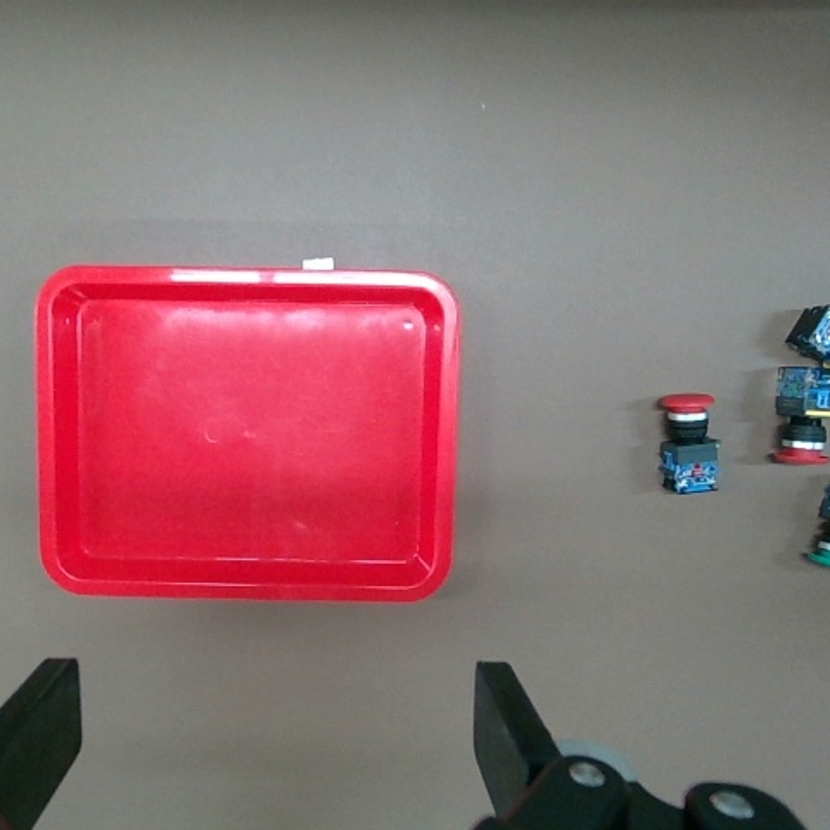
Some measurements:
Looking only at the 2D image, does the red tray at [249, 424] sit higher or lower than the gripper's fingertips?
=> Higher
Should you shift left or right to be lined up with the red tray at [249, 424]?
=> Left
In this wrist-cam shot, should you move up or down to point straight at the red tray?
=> Up
